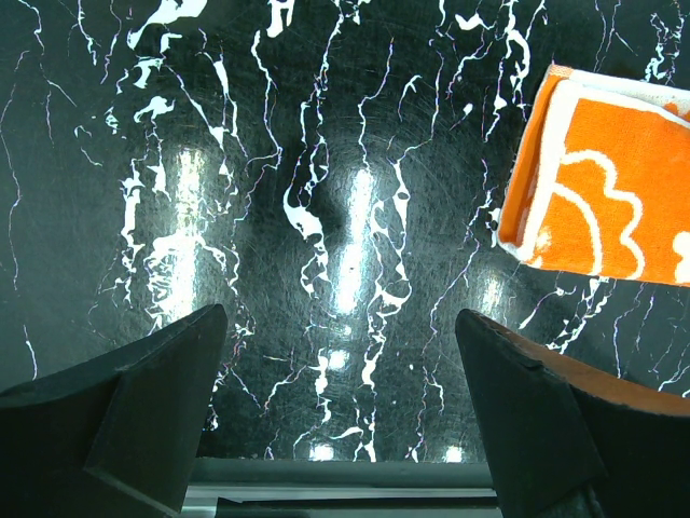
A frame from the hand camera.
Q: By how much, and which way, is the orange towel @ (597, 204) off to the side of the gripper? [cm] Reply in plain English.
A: The side offset from the fingertips to the orange towel works out to 16.7 centimeters to the right.
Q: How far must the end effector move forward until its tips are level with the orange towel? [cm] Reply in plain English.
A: Along where the gripper points, the separation between its tips and the orange towel is 12.7 centimeters.
